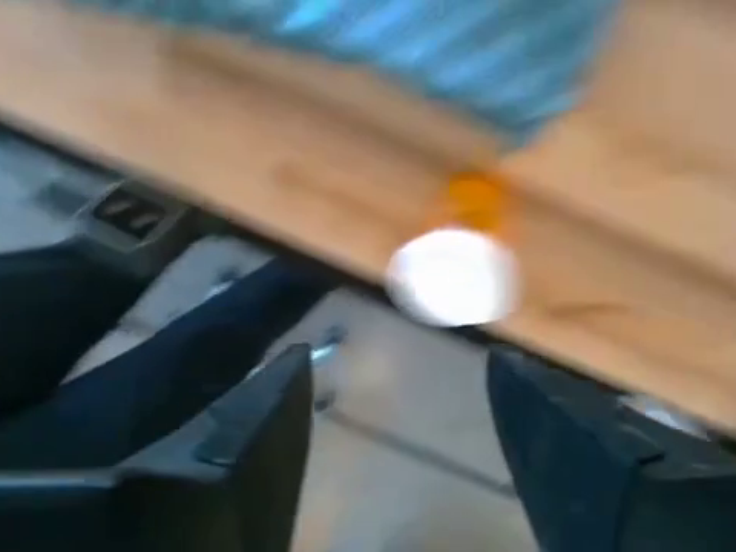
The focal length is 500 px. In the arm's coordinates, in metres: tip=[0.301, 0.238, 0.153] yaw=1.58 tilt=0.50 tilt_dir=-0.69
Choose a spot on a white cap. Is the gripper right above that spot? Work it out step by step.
White cap: at (451, 276)
Spot straight below the gripper: (493, 119)
Error right in the picture: about -0.002 m
Error up in the picture: about -0.053 m
Picture right, in the arm's axes = (cos(yaw), sin(yaw)) = (cos(1.58), sin(1.58)) = (-0.009, 1.000)
Picture up, in the arm's axes = (-sin(yaw), cos(yaw)) = (-1.000, -0.009)
Move = error right * picture right + error up * picture up = -0.002 * (-0.009, 1.000) + (-0.053) * (-1.000, -0.009) = (0.053, -0.002) m
Goal = tip + move = (0.301, 0.238) + (0.053, -0.002) = (0.354, 0.236) m
Distance to move = sqrt(0.053^2 + (-0.002)^2) = 0.053 m
Lined up (within 0.02 m)? 0.053 >= 0.02, so no
